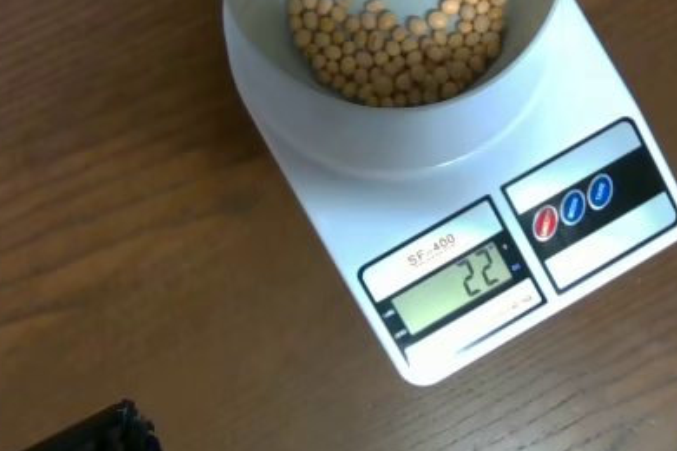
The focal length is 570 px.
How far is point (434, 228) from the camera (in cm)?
24.8
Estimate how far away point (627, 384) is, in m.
0.27
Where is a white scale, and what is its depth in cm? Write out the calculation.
Location: (471, 245)
Opposite edges: (324, 241), (619, 74)
Size in the image = √((619 − 324)² + (241 − 74)²) = 339 px
Physical size ≈ 15.1 cm
Distance = focal length × physical size ÷ size in the image = 570 × 15.1 ÷ 339 = 25.4 cm
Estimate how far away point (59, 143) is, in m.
0.27
